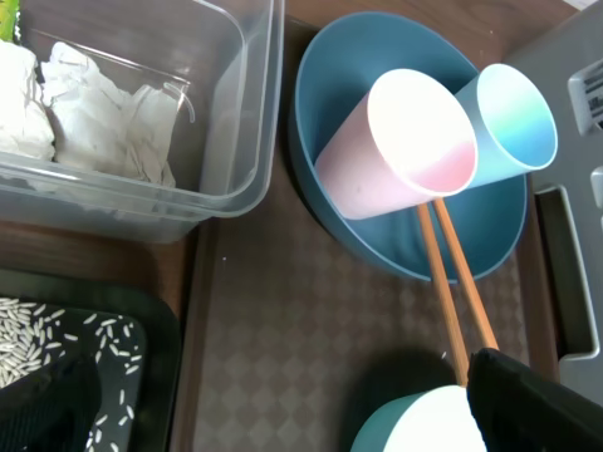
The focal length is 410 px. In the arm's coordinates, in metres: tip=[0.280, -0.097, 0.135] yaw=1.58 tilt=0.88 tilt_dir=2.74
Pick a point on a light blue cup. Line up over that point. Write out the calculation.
Light blue cup: pixel (503, 102)
Where the gripper would land: (172, 365)
Gap right in the picture: about 0.207 m
Gap up in the picture: about 0.182 m
Picture right, in the arm's axes = (cos(yaw), sin(yaw)) = (cos(1.58), sin(1.58)) = (-0.009, 1.000)
Picture up, in the arm's axes = (-sin(yaw), cos(yaw)) = (-1.000, -0.009)
Move = gap right * picture right + gap up * picture up = 0.207 * (-0.009, 1.000) + 0.182 * (-1.000, -0.009) = (-0.184, 0.205) m
New position = tip + move = (0.280, -0.097) + (-0.184, 0.205) = (0.096, 0.108) m
Distance to move = sqrt((-0.184)^2 + 0.205^2) = 0.275 m
Lined up before the move (within 0.02 m)? 0.275 >= 0.02, so no
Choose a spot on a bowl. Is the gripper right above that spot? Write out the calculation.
Bowl: pixel (372, 43)
Where the gripper would land: (172, 365)
Gap right in the picture: about 0.126 m
Gap up in the picture: about 0.236 m
Picture right, in the arm's axes = (cos(yaw), sin(yaw)) = (cos(1.58), sin(1.58)) = (-0.009, 1.000)
Picture up, in the arm's axes = (-sin(yaw), cos(yaw)) = (-1.000, -0.009)
Move = gap right * picture right + gap up * picture up = 0.126 * (-0.009, 1.000) + 0.236 * (-1.000, -0.009) = (-0.237, 0.124) m
New position = tip + move = (0.280, -0.097) + (-0.237, 0.124) = (0.043, 0.027) m
Distance to move = sqrt((-0.237)^2 + 0.124^2) = 0.267 m
Lined up (within 0.02 m)? 0.267 >= 0.02, so no
